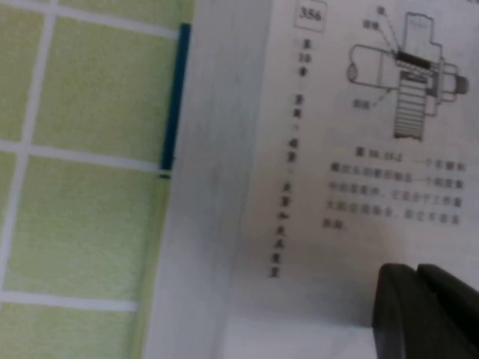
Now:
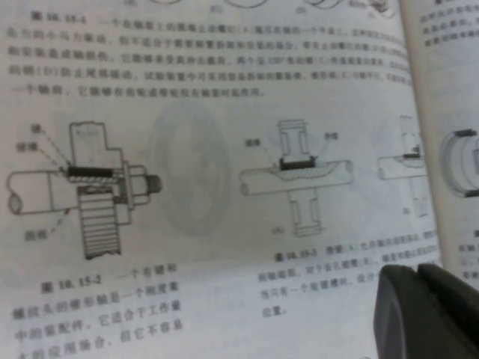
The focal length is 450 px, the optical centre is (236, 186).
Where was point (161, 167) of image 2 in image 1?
[471, 72]
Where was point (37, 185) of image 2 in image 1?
[371, 61]
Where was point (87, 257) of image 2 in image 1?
[395, 136]
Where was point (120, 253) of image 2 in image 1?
[421, 140]
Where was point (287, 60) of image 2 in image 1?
out of view
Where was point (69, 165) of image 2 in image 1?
[399, 50]
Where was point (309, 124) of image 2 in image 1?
out of view
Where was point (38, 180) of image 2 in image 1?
[373, 57]
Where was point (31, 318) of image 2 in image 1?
[343, 174]
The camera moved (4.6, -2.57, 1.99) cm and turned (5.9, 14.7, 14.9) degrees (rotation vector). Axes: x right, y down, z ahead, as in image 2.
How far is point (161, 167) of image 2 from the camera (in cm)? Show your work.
Same point in image 1: (471, 72)
Lens distortion: small
Without the rotation = (471, 72) rotated by (-5.9, -14.7, -14.9) degrees = (310, 91)
Parallax in x = 310 - 161 = 149 px
Pixels from centre = 310 - 236 = 74 px
Depth = (focal length * move right - pixels from centre * move ahead) / parallax = (450 * 4.6 - 74 * 1.99) / 149 = (2070 - 147.26) / 149 = 1922.74 / 149 = 12.9 cm
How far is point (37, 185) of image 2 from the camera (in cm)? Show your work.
Same point in image 1: (371, 61)
Lens distortion: small
Without the rotation = (371, 61) rotated by (-5.9, -14.7, -14.9) degrees = (223, 99)
Parallax in x = 223 - 37 = 186 px
Pixels from centre = 223 - 236 = -13 px
Depth = (focal length * move right - pixels from centre * move ahead) / parallax = (450 * 4.6 - (-13) * 1.99) / 186 = (2070 - (-25.87)) / 186 = 2095.87 / 186 = 11.3 cm
